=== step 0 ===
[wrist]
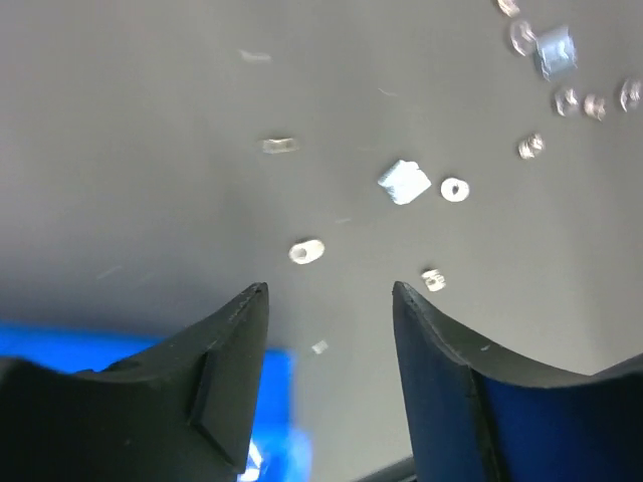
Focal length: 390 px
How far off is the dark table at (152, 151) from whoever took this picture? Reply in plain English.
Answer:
The camera is 225 millimetres from the dark table at (152, 151).
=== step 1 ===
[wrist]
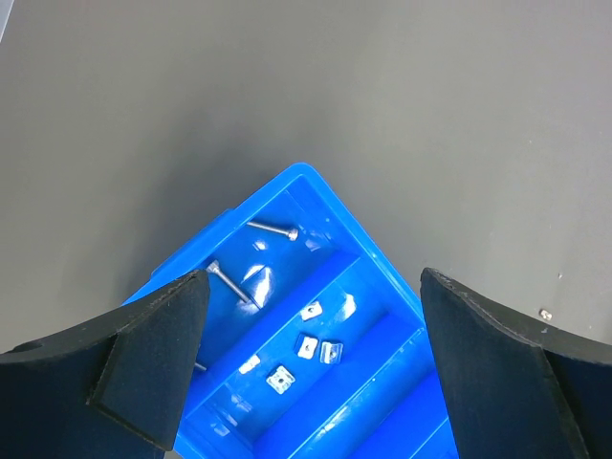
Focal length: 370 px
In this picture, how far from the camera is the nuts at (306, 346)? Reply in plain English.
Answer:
Approximately 345 millimetres.
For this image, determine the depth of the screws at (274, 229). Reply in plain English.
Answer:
Somewhere near 334 millimetres.
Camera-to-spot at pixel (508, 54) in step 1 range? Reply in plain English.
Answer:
402 millimetres or so.
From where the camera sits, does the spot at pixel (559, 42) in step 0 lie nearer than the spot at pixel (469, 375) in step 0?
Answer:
no
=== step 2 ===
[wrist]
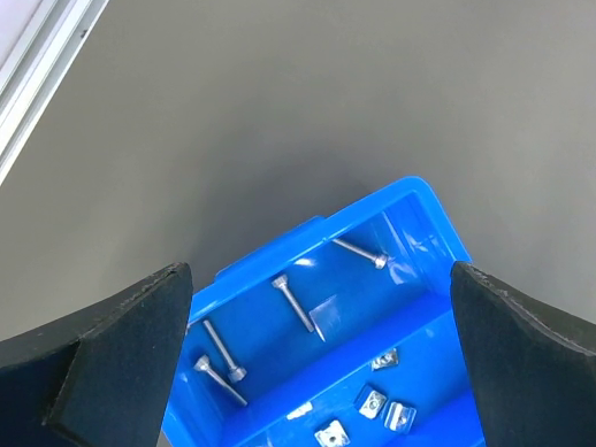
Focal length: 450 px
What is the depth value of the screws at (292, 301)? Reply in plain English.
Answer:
I'd estimate 327 millimetres.
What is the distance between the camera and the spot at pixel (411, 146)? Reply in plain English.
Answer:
Looks like 348 millimetres.
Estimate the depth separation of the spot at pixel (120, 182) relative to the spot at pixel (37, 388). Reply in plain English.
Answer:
It's 257 millimetres farther away.
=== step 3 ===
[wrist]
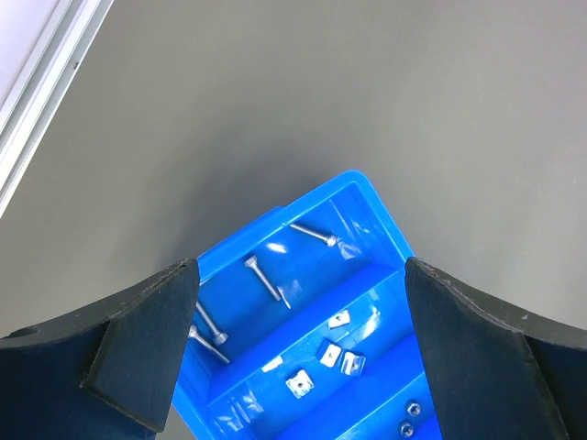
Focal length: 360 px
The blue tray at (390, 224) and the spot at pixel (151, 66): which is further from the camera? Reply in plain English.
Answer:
Probably the spot at pixel (151, 66).
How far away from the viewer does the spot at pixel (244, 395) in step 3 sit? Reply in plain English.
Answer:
I'd estimate 321 millimetres.
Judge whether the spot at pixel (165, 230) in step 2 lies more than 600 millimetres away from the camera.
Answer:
no
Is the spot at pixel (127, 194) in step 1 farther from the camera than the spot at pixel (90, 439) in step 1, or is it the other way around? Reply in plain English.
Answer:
The spot at pixel (127, 194) in step 1, it's more distant.
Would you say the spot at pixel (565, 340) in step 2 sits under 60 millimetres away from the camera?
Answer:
no
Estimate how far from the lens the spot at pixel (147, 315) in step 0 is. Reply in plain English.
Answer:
Roughly 251 millimetres from the viewpoint.
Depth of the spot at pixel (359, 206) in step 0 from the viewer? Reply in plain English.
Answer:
It's about 247 millimetres away.
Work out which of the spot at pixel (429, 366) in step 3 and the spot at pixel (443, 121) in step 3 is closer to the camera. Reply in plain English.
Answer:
Looks like the spot at pixel (429, 366) in step 3.
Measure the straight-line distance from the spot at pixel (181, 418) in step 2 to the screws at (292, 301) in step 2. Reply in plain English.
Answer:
Close to 110 millimetres.
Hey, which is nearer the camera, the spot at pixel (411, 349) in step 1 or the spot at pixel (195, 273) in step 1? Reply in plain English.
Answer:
The spot at pixel (195, 273) in step 1 is in front.
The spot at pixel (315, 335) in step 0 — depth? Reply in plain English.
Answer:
The spot at pixel (315, 335) in step 0 sits about 267 millimetres away.
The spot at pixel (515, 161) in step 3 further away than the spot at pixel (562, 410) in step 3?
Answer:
yes
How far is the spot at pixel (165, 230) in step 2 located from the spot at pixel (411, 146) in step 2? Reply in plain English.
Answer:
I'd say 197 millimetres.
